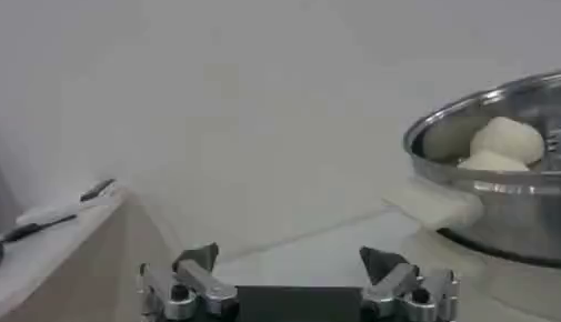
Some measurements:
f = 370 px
the spot at pixel (379, 124) distance from viewpoint - 26.8 inches
lens-to-spot at pixel (528, 265) distance - 10.6 inches
nearer item, the spot at pixel (1, 24) vs the spot at pixel (558, 130) - the spot at pixel (558, 130)
the spot at pixel (14, 182) distance to camera - 28.6 inches
